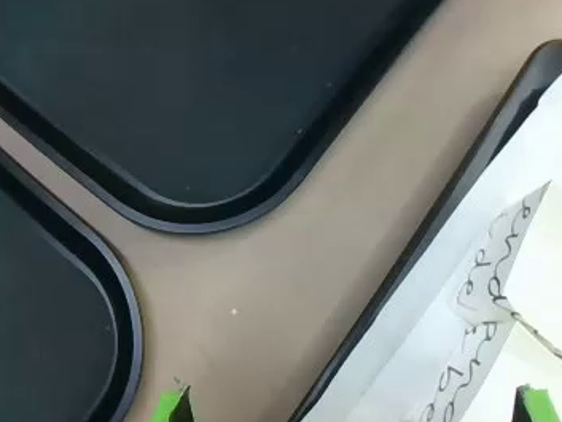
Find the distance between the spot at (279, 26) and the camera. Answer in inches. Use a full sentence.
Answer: Relative to the camera, the spot at (279, 26) sits at a depth of 11.0 inches.
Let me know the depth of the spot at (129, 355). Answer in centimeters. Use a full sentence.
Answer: The spot at (129, 355) appears at a camera distance of 24.4 centimeters.
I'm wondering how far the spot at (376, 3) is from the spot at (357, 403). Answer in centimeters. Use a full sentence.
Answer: From the spot at (357, 403) to the spot at (376, 3) it is 19.8 centimeters.
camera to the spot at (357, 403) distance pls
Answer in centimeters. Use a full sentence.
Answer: The camera sees the spot at (357, 403) at a depth of 21.7 centimeters.
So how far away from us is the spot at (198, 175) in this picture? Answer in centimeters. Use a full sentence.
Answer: From where the picture was taken, the spot at (198, 175) is about 26.2 centimeters away.
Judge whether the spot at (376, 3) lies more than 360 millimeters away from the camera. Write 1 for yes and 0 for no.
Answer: 0
